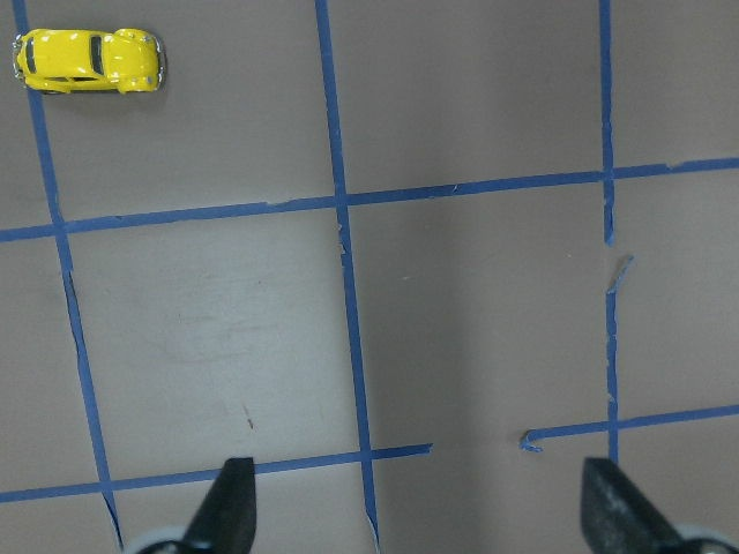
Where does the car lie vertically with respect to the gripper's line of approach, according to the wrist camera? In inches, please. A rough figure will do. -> 8 up
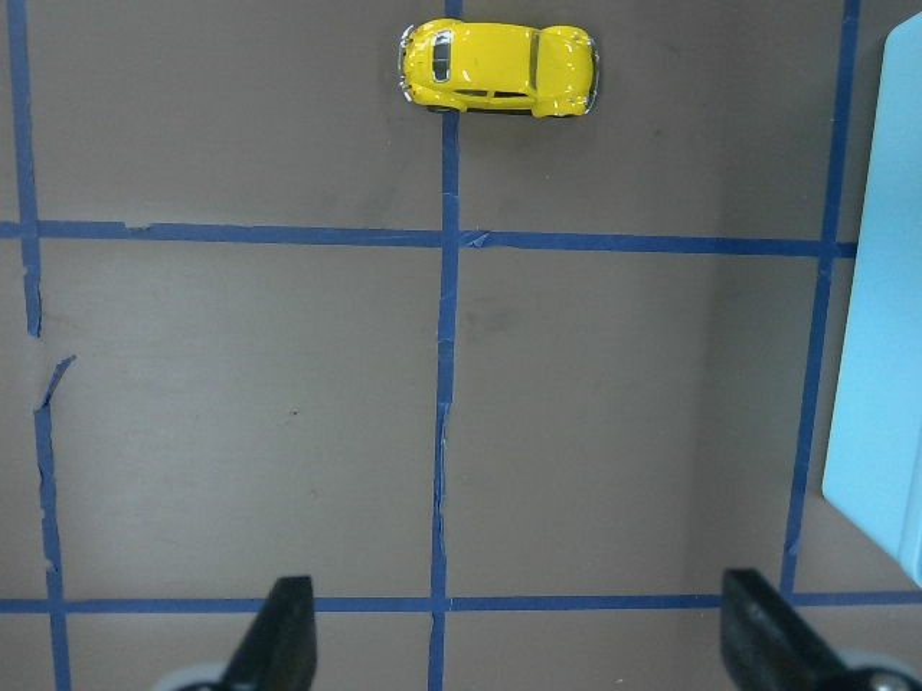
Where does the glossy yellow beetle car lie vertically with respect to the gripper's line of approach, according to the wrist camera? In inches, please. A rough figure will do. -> 7 up
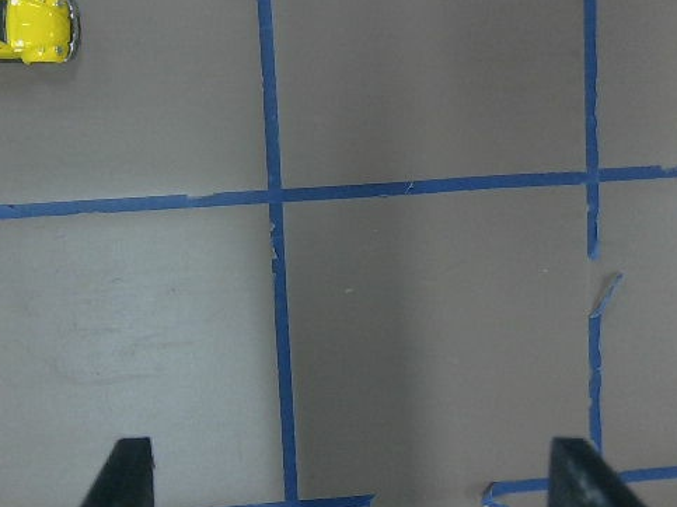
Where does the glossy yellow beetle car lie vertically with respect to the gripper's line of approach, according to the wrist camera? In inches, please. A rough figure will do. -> 6 up
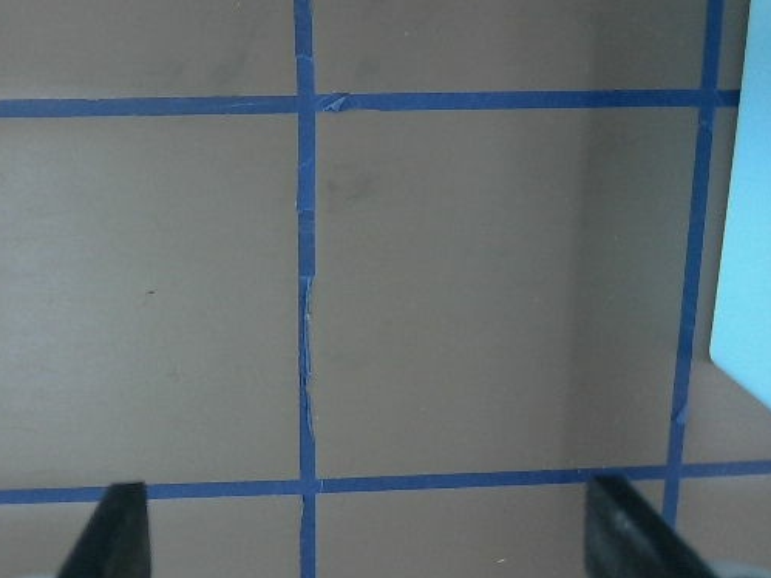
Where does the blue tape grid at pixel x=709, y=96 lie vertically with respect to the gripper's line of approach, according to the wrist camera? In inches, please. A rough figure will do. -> 4 up
